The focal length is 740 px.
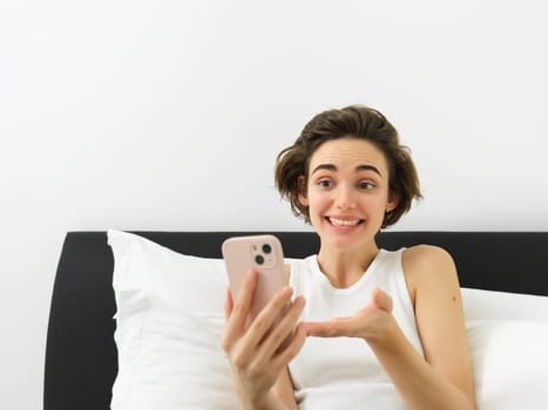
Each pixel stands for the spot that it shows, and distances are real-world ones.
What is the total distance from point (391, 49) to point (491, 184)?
40 cm

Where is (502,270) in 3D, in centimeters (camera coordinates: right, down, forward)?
(50, 14, 160)

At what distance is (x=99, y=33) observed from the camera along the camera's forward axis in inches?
71.6

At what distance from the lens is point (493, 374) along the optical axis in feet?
4.15

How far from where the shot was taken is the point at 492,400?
4.06 ft

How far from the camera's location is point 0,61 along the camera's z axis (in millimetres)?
1834

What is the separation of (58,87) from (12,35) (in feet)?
0.55

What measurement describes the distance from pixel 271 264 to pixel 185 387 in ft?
1.43

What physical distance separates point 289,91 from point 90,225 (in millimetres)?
580

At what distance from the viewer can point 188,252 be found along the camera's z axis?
1.66m

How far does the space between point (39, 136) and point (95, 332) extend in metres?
0.52

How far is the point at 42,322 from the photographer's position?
1846 millimetres

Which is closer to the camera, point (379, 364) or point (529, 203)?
point (379, 364)

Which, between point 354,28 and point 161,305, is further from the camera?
point 354,28

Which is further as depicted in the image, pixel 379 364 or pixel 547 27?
pixel 547 27

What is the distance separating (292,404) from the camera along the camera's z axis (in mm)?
1310

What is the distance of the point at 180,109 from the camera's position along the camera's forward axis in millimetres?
1816

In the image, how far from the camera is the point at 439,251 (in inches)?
54.6

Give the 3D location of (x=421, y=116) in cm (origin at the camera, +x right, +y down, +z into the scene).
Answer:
(35, -21, 176)

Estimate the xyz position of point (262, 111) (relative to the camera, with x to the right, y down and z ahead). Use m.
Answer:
(-0.03, -0.23, 1.80)

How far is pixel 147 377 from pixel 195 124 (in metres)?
0.68
